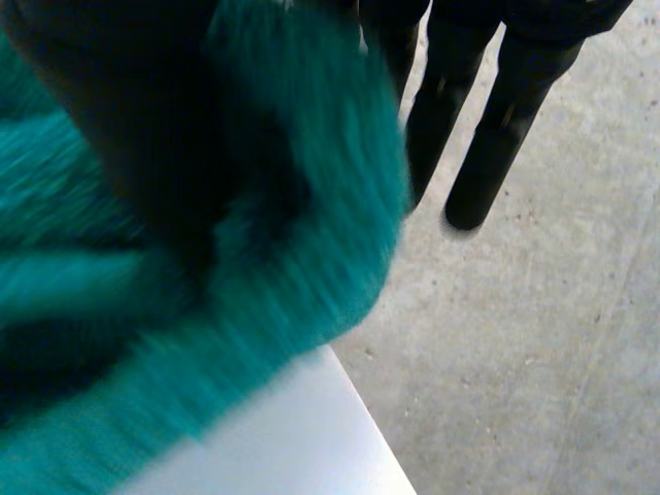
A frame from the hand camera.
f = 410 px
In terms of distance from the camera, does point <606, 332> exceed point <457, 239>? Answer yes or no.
yes

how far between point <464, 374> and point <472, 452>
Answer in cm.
14.5

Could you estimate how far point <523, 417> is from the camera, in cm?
65.1

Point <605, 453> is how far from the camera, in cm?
71.8

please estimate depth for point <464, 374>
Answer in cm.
60.3

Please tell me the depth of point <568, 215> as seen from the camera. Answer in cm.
58.9

